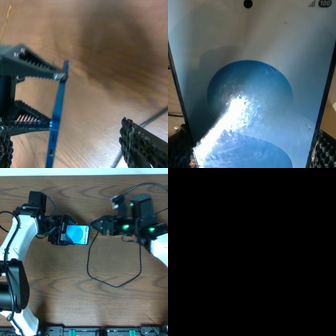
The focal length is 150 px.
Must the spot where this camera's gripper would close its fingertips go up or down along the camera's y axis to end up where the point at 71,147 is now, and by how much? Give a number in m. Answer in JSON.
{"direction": "down", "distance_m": 0.102}

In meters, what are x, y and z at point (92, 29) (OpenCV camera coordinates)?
(0.017, -0.123, 0.346)

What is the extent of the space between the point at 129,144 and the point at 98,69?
245mm

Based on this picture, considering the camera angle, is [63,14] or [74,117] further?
[63,14]

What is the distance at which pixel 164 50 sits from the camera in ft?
0.81

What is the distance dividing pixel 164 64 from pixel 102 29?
5.61 inches

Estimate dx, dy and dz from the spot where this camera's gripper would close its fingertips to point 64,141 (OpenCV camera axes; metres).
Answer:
(-0.030, 0.095, 0.246)

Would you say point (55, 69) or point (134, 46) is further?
point (134, 46)

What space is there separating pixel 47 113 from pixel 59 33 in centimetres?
22.5

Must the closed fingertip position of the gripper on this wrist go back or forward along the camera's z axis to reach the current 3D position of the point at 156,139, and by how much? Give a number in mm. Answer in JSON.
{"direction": "back", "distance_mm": 19}

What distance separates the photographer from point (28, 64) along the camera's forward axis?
15.6cm

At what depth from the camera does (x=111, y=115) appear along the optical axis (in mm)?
281

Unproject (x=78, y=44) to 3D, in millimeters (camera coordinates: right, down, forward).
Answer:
(-14, -96, 364)

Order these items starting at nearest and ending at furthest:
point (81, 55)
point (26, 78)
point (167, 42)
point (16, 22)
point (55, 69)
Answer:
point (55, 69), point (167, 42), point (81, 55), point (26, 78), point (16, 22)

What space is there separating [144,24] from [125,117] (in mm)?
160

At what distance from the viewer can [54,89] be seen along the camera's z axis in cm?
39.3

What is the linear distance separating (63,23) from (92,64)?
0.562ft

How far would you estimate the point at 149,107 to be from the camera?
0.25 meters

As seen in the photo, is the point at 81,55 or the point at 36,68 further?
the point at 81,55

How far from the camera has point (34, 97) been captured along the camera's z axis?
0.44m

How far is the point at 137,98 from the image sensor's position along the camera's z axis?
0.850 feet

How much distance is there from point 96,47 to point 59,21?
6.74 inches

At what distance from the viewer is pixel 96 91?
0.31 m

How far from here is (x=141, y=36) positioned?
273 mm

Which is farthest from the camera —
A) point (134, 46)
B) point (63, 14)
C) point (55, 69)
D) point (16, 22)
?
point (16, 22)

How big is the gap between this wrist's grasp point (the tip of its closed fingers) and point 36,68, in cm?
8.9

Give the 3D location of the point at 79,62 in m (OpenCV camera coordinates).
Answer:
(-0.010, -0.050, 0.352)
